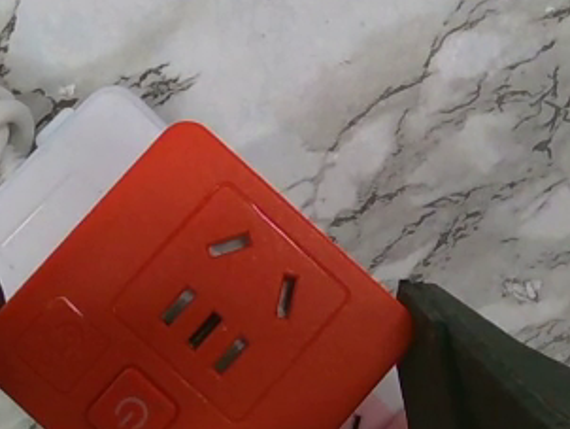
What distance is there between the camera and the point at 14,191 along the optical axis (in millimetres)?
190

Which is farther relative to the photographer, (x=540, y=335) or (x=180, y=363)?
(x=540, y=335)

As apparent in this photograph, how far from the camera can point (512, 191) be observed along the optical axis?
0.737 feet

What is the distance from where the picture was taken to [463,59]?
0.735 ft

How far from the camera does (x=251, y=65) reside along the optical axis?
0.726ft

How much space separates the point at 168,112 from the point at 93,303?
0.102 metres

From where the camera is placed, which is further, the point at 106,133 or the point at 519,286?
the point at 519,286

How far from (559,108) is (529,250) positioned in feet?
0.141

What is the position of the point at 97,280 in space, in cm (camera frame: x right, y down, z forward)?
(-3.3, 1.2, 13.0)

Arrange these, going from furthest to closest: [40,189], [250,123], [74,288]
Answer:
1. [250,123]
2. [40,189]
3. [74,288]

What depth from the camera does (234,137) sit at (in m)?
0.221

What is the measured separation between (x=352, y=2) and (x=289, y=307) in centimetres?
12.2

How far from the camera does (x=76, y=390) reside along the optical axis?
0.128m

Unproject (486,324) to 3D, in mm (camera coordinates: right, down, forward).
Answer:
(32, 18, 122)

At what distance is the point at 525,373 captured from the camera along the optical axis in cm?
9.9

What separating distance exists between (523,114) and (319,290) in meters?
0.120

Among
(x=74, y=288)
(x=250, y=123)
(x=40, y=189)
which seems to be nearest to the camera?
(x=74, y=288)

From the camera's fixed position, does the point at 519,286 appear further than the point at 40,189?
Yes

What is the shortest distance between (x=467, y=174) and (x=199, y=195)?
115 mm

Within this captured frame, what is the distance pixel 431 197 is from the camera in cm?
22.4

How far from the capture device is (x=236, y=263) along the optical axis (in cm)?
13.2

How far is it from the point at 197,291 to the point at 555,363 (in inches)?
2.35

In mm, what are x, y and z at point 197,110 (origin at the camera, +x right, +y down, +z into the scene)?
(-26, -31, 221)
